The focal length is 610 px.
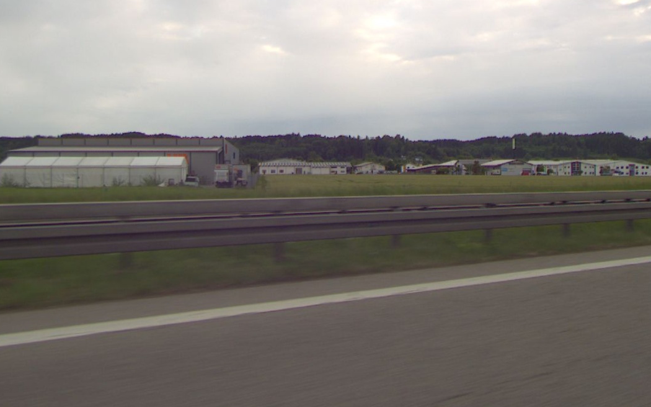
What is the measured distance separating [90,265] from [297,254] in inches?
107

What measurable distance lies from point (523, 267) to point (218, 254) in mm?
4200

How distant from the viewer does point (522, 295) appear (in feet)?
22.7

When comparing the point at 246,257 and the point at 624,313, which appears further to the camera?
the point at 246,257

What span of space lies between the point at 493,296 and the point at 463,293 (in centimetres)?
33

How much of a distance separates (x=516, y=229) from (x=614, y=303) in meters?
5.14

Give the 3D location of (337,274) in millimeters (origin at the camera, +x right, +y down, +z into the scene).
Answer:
(132, 825, 7593)

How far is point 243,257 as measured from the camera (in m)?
8.42

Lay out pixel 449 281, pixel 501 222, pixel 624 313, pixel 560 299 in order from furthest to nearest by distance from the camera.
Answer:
pixel 501 222 > pixel 449 281 > pixel 560 299 > pixel 624 313

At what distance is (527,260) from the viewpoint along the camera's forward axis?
914 centimetres

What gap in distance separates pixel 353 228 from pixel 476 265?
1.79m

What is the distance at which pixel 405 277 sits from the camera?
763 centimetres

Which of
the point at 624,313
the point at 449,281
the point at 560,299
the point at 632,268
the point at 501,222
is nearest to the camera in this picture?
the point at 624,313

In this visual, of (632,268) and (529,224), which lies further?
(529,224)

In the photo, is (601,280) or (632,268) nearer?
(601,280)

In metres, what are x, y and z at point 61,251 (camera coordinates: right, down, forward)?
(-2.72, 0.47, 6.17)

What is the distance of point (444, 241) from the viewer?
9.57 meters

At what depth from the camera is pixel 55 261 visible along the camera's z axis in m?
7.34

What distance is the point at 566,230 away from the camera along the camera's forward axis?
37.2ft

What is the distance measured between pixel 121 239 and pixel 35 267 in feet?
3.92

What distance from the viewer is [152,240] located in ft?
22.0

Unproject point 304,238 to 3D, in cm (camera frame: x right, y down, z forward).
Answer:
(-28, 42, 782)

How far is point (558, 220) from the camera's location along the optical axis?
10740 mm
